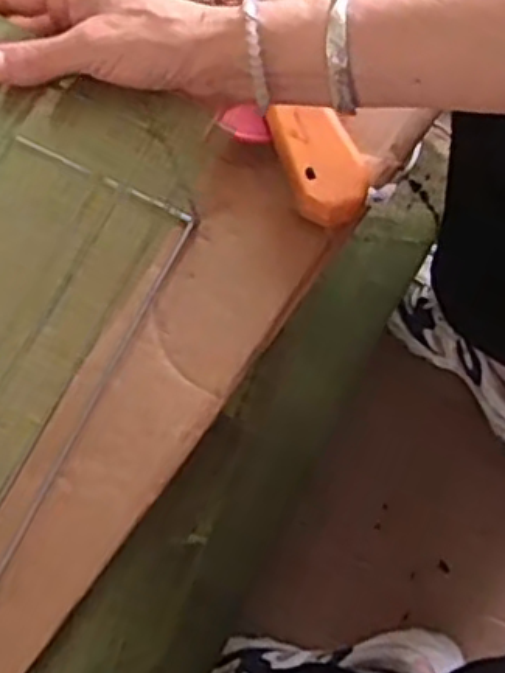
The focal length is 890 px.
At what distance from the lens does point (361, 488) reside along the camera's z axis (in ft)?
2.755

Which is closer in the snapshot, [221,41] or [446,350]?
[221,41]

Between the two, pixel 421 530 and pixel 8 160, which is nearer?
pixel 8 160

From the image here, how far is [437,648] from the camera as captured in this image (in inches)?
30.38

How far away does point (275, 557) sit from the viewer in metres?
0.829

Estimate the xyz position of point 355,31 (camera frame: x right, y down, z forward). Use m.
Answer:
(0.047, -0.140, 0.396)

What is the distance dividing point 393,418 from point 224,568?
7.73 inches

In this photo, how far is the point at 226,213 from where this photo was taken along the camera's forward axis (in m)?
0.550

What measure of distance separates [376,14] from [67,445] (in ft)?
0.981

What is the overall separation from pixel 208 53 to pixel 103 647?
341mm

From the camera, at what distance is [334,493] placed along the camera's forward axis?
2.752 feet

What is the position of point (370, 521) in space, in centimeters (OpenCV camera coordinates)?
(11.0, 16.6, 83.6)

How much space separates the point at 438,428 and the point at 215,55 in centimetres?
52.2

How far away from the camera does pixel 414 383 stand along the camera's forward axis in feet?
2.759

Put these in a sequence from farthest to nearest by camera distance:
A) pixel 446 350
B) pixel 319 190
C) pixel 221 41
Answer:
pixel 446 350, pixel 319 190, pixel 221 41

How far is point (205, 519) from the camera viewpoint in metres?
0.824

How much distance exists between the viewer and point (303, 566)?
831 mm

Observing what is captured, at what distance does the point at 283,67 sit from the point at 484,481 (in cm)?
53.0

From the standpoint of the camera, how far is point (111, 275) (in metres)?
0.426

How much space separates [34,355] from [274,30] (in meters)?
0.181

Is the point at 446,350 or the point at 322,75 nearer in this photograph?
the point at 322,75

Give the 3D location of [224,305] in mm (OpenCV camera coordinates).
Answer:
(-16, -20, 545)

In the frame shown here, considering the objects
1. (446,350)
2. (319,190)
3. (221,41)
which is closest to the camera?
(221,41)
